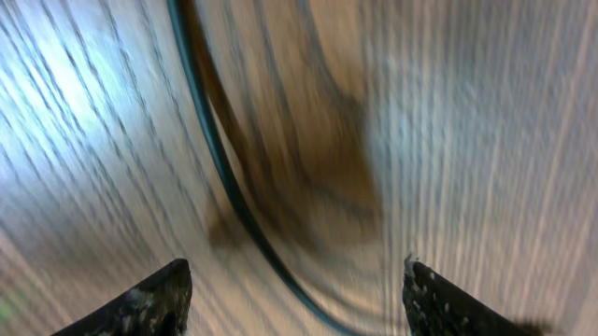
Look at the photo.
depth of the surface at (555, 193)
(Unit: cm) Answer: 10.8 centimeters
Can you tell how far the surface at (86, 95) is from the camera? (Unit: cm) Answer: 8.1 centimeters
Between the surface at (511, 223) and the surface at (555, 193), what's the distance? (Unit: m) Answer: 0.018 meters
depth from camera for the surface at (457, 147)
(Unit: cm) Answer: 9.7 centimeters
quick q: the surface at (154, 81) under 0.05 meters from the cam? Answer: nope
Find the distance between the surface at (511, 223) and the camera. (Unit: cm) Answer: 11.3 centimeters
